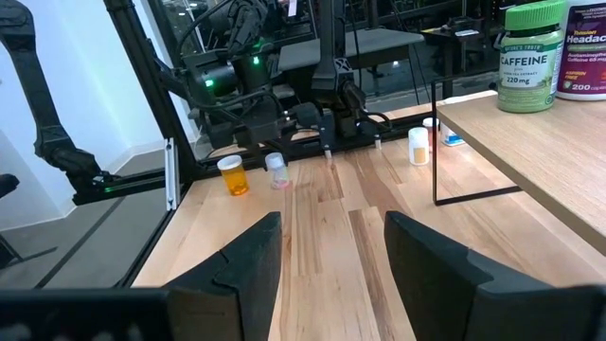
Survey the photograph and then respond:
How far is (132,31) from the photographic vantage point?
0.556 m

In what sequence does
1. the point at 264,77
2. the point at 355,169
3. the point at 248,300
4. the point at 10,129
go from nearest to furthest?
the point at 248,300
the point at 264,77
the point at 355,169
the point at 10,129

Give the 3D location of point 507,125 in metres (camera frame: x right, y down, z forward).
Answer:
(0.193, -0.046, 0.296)

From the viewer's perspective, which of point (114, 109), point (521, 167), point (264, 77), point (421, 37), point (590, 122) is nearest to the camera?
point (521, 167)

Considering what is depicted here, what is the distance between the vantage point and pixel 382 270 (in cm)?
36.4

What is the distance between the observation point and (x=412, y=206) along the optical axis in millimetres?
460

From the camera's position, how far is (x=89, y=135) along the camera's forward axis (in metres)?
2.725

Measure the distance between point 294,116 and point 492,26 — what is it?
7.772 feet

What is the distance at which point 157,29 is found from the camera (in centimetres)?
341.6

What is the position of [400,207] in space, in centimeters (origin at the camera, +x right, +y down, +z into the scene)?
(13.6, 5.3, 46.1)

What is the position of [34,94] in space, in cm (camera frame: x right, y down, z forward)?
(-55.6, -15.8, 61.5)

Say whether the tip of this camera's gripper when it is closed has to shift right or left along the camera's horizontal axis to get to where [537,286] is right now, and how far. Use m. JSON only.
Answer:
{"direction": "right", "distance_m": 0.033}

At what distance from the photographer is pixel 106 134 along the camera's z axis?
9.532ft

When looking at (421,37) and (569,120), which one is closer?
(569,120)

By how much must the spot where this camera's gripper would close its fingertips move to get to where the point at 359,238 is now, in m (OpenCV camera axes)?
(0.058, 0.072, 0.314)

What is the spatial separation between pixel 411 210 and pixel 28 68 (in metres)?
0.773

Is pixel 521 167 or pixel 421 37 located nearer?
pixel 521 167

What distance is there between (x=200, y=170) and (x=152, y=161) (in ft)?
9.126

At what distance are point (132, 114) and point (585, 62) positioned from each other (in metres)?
3.491

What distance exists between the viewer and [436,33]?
8.948ft

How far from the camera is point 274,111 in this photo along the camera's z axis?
47.1cm

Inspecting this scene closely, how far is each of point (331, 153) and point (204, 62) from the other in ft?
1.108

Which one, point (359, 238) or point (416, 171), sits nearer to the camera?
point (359, 238)

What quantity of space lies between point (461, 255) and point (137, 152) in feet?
12.110

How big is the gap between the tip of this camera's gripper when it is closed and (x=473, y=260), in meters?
0.049

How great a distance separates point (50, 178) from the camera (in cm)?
239.1

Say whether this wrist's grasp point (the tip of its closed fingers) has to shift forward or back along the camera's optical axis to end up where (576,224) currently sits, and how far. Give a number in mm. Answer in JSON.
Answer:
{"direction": "forward", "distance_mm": 73}
